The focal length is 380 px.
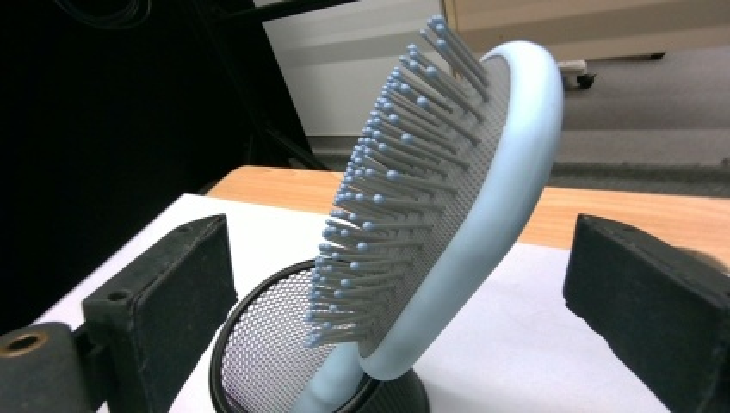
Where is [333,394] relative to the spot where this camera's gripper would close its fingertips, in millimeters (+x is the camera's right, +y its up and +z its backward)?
(-21, -69, -37)

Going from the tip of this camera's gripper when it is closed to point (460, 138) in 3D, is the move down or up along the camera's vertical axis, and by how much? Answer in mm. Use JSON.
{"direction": "up", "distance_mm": 22}

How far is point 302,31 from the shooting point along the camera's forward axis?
4.681 feet

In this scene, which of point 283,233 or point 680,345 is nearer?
point 680,345

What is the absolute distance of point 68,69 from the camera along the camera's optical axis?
3.533ft

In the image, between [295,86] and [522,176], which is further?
[295,86]

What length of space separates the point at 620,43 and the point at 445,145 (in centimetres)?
129.8

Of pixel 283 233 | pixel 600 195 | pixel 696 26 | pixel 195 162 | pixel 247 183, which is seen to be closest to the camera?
pixel 600 195

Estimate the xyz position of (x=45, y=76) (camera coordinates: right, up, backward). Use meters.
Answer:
(-0.891, 0.362, -1.040)

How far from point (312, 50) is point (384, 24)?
1.080 feet

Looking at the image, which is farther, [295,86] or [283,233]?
[295,86]

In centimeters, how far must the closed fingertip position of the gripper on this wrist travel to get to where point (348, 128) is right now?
157.5

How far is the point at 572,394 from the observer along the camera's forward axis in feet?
0.675

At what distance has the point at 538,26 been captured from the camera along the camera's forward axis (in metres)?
1.123

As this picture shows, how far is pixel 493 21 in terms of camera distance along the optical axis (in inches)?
45.67

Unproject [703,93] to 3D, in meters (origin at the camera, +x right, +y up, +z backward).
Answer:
(1.227, 0.406, -1.345)

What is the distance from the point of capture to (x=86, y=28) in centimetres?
109.4

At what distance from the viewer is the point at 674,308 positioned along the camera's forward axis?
6.6 centimetres

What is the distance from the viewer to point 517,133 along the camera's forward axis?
0.077 m

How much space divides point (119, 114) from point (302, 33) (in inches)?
27.60

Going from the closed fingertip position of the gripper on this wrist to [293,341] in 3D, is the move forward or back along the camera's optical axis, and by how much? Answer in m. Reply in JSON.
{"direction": "forward", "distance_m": 0.094}

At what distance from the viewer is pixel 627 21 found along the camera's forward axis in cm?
102.1

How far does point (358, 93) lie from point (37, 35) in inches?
39.36

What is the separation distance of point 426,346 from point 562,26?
1.273 metres

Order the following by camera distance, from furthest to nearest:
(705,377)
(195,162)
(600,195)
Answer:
(195,162) → (600,195) → (705,377)

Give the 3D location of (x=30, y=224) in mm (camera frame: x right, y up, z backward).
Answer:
(-953, -54, -1060)

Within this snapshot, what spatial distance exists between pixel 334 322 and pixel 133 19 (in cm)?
142.8
